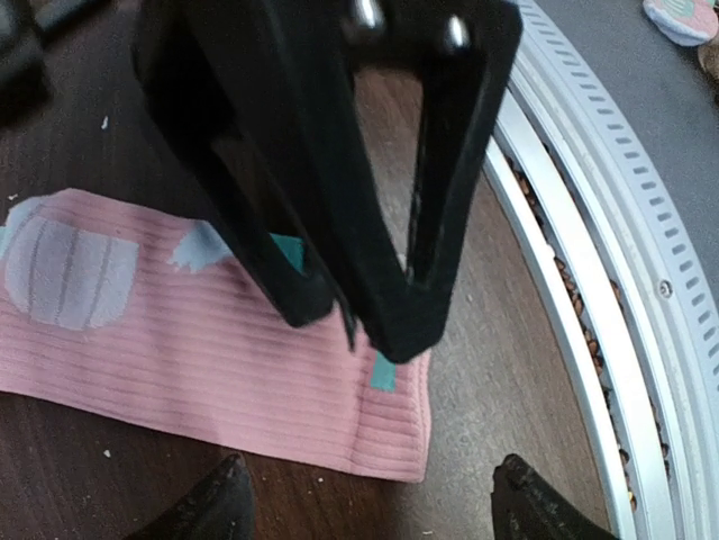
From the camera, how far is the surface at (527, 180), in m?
0.179 m

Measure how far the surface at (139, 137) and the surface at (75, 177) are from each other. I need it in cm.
4.0 cm

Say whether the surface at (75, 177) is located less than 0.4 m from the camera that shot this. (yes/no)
Yes

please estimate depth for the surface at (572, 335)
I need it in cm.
15.7 cm

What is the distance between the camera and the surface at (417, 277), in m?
0.073 m

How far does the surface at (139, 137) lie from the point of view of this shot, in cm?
16.0 cm

